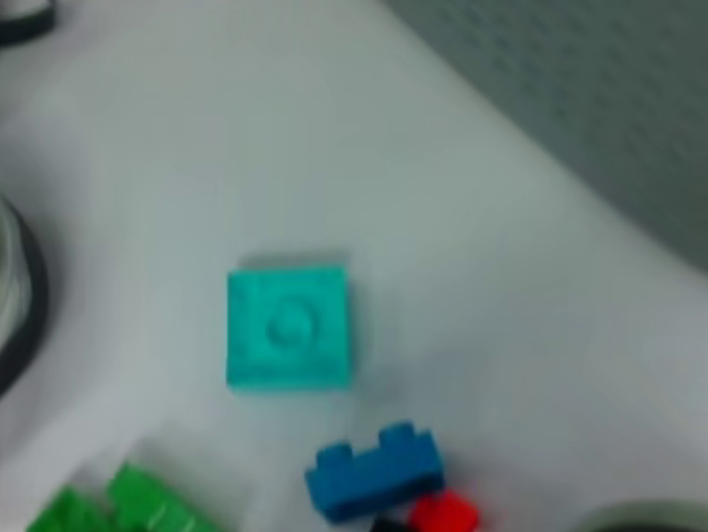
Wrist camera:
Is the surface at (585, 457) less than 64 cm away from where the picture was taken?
Yes
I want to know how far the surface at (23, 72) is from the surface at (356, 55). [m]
0.104 m
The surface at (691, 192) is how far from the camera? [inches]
10.4 in
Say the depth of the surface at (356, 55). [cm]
34.4 cm
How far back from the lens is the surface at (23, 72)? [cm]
35.3 cm
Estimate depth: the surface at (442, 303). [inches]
12.4 in
